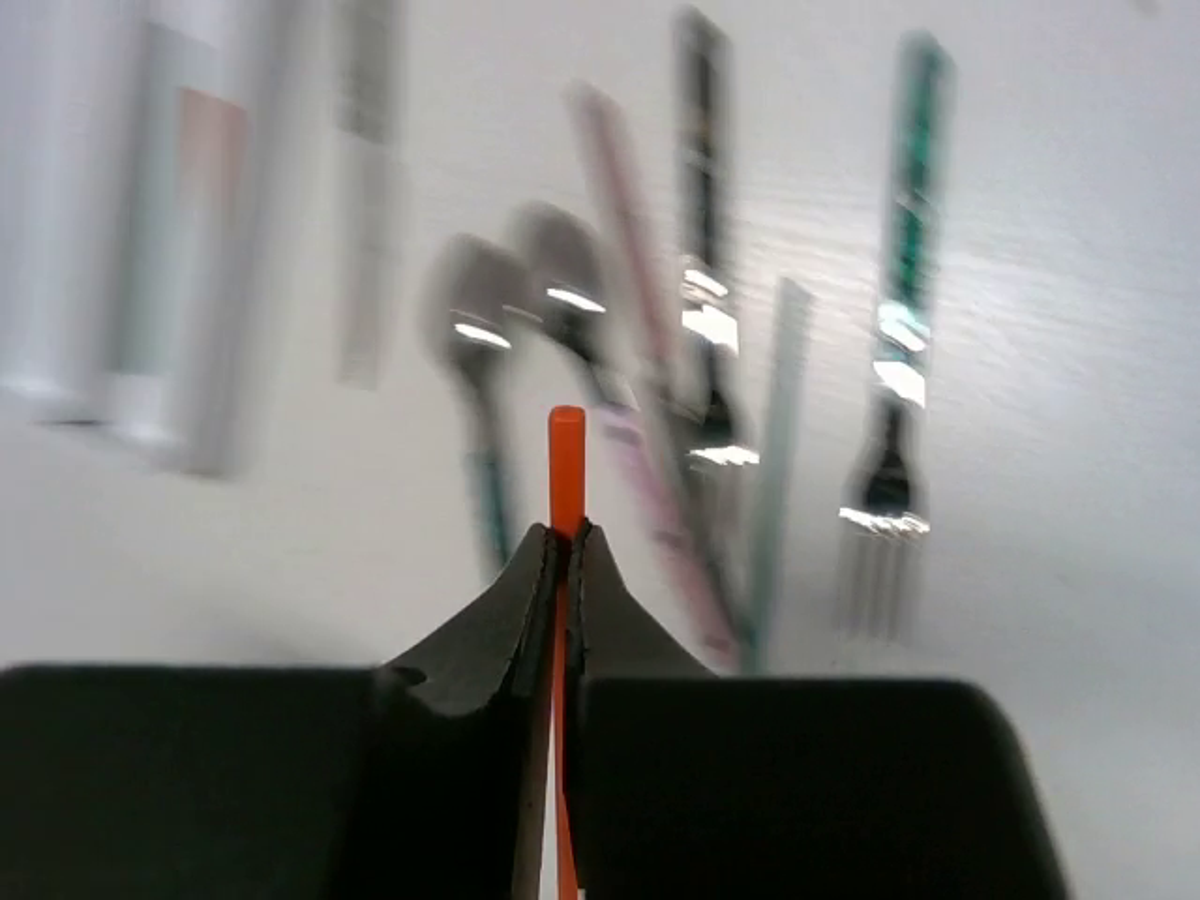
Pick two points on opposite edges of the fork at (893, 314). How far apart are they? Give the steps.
Physical size ~ 22.6 cm
Opposite edges: (879, 637), (906, 40)
Size in the image = sqrt((906 - 879)**2 + (637 - 40)**2) = 598 px
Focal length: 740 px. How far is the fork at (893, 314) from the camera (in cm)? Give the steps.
Depth = focal length * physical size / size in the image = 740 * 22.6 / 598 = 28.0 cm
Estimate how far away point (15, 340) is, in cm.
47.8
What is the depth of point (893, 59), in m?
0.273
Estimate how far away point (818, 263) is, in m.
0.287
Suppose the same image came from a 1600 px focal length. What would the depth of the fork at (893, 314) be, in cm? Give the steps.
Depth = focal length * physical size / size in the image = 1600 * 22.6 / 598 = 60.5 cm
